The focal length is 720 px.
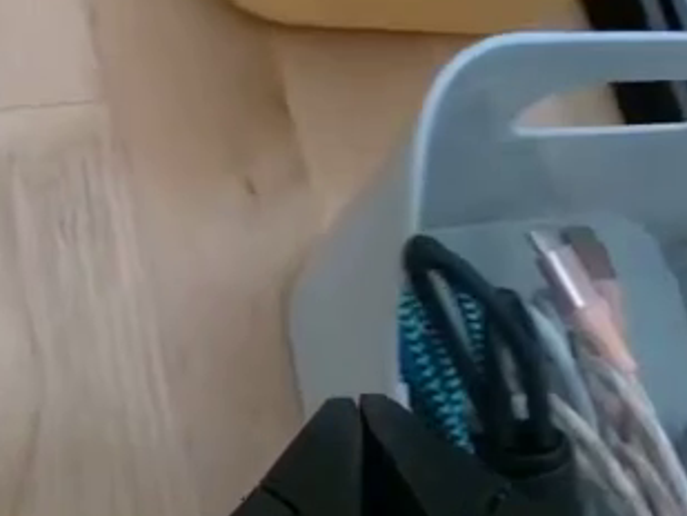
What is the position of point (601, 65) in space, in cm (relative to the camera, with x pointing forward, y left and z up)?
(13.0, -4.4, 3.3)

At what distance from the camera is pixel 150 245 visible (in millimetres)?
167

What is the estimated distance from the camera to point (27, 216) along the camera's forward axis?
15.7 centimetres

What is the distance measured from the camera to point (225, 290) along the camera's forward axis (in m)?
0.171

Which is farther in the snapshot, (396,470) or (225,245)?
(225,245)

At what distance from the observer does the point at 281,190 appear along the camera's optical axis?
185 millimetres

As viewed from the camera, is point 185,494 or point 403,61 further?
point 403,61

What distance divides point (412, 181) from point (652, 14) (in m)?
0.162

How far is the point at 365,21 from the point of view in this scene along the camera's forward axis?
0.640 ft

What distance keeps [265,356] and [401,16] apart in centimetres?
9.6

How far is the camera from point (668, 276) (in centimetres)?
21.5

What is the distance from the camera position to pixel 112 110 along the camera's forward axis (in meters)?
0.173

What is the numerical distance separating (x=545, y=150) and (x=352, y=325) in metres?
0.062

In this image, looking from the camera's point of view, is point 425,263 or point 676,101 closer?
point 425,263

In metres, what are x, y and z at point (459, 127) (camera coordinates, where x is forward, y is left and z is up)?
(0.140, -0.021, 0.024)

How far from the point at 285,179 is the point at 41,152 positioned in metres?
0.060

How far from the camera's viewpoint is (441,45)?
0.218m

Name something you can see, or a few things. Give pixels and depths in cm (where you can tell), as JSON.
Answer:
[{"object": "USB cables", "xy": [572, 376]}, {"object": "grey bin", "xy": [681, 76], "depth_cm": 14.1}]
